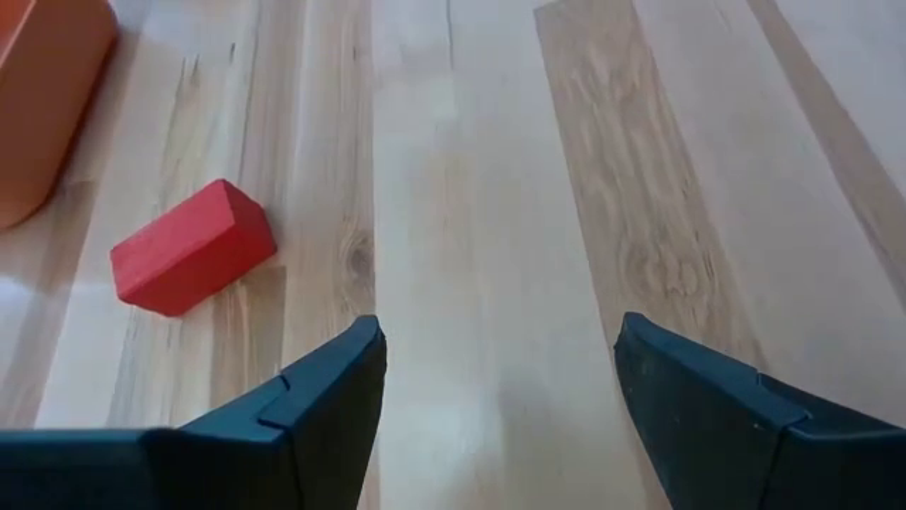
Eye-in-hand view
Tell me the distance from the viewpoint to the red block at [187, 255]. The scene depth at the red block at [187, 255] is 193 mm.
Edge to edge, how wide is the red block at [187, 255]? A gripper closing on the red block at [187, 255] needs an opening of about 40 mm.
